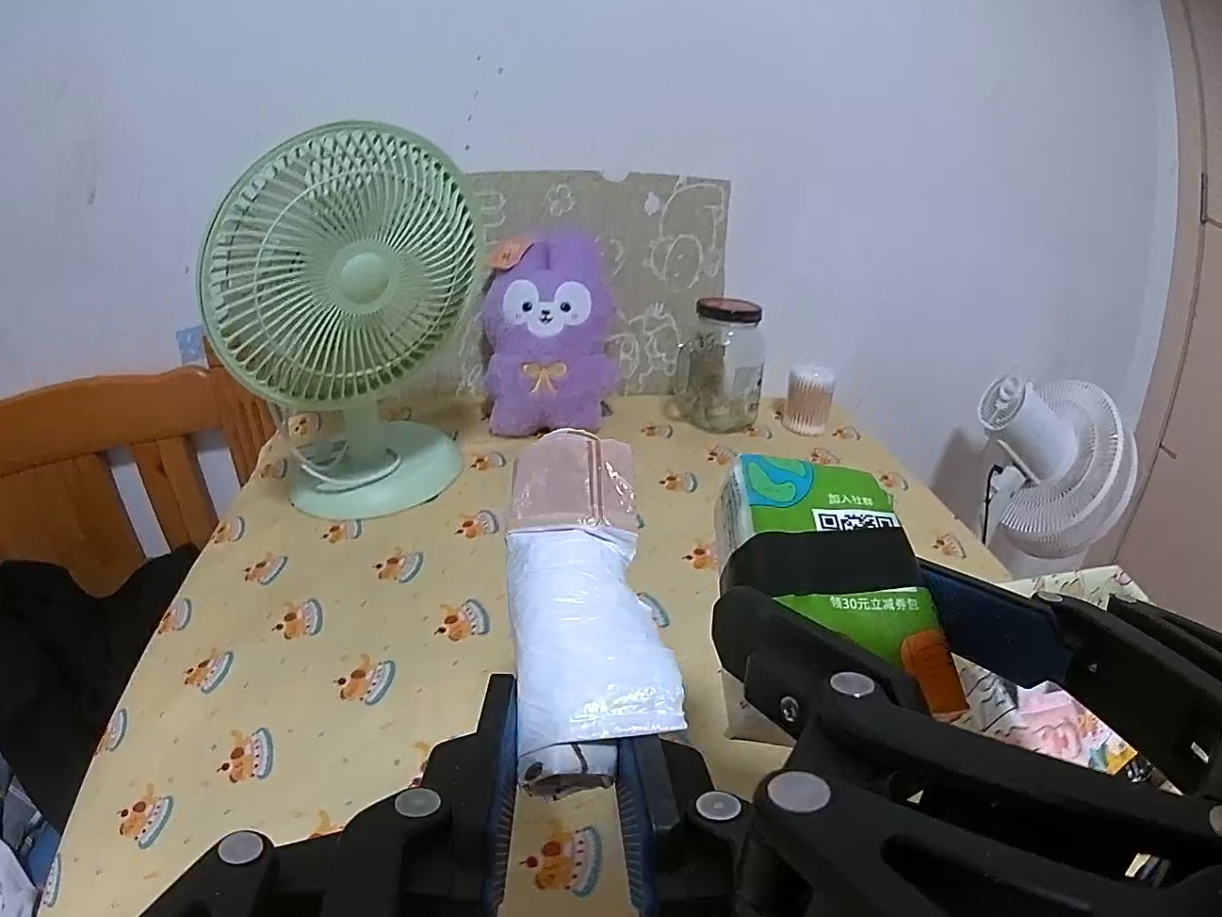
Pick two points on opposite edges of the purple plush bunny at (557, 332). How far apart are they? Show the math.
Physical size ~ 12.2 cm
Edge pixels: (489, 338), (606, 329)
Apparent size = sqrt((606 - 489)**2 + (338 - 329)**2) = 117 px
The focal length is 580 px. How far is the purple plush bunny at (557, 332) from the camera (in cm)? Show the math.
Depth = focal length * physical size / apparent size = 580 * 12.2 / 117 = 60.5 cm
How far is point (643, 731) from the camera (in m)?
0.10
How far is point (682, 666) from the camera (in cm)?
34.1
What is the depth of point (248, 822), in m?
0.25
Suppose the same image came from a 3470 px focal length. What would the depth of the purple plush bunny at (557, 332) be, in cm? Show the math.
Depth = focal length * physical size / apparent size = 3470 * 12.2 / 117 = 361.8 cm
